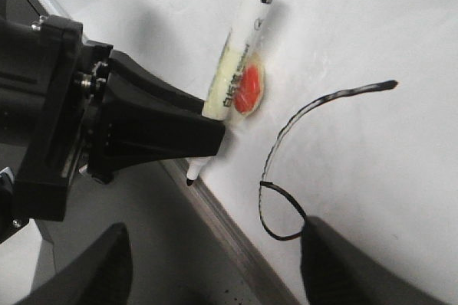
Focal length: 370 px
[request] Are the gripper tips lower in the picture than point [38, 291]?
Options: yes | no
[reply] no
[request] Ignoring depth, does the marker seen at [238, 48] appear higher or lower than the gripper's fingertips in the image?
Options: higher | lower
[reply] higher
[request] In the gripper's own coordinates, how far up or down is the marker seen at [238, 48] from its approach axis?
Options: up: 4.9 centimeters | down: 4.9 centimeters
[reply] up: 4.9 centimeters
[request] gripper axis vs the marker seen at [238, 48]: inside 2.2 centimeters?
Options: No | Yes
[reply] No
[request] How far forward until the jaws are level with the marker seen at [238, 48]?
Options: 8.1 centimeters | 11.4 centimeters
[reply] 11.4 centimeters
